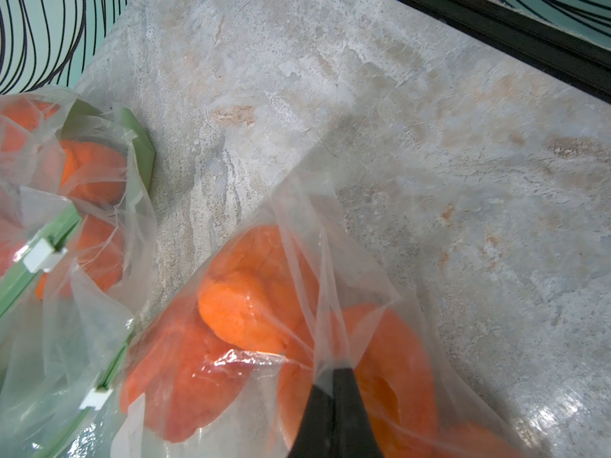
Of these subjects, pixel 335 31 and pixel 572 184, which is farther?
pixel 335 31

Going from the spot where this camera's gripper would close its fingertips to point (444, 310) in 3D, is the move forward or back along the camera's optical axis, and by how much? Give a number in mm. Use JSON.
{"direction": "forward", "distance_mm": 48}

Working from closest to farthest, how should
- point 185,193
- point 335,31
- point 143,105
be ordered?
point 335,31 < point 185,193 < point 143,105

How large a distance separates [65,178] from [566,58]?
388mm

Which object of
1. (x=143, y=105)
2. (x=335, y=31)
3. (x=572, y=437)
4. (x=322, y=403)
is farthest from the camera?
(x=143, y=105)

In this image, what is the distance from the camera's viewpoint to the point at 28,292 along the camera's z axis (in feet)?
0.509

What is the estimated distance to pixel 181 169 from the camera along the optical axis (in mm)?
263

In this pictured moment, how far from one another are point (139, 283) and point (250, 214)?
12.2 centimetres

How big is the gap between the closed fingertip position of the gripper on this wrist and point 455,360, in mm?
87

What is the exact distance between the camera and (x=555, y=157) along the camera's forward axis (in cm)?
13.3

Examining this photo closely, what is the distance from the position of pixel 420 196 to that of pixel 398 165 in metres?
0.025

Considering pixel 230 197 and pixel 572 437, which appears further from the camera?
pixel 230 197

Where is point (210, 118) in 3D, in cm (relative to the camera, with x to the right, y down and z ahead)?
(-9.1, -10.0, 26.0)

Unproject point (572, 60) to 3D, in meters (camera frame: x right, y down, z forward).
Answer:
(0.162, -0.095, 0.140)

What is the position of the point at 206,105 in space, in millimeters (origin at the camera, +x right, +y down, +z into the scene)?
(-97, -116, 267)

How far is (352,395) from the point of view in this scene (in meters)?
0.074

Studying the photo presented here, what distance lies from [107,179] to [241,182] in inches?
5.41

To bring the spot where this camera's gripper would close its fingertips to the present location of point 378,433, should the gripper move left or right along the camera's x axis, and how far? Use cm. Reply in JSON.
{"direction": "right", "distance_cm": 2.3}

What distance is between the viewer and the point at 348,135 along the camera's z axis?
191 mm

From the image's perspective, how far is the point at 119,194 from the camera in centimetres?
26.2

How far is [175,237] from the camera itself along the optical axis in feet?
0.811

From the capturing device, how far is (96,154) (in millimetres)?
264

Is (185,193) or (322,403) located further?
(185,193)

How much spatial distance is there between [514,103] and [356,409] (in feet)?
0.603

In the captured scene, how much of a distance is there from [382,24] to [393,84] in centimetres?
5.4

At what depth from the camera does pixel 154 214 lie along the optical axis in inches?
10.35

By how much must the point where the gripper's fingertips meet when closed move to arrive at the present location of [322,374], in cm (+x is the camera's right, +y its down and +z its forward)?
(-0.4, -0.6, -1.2)
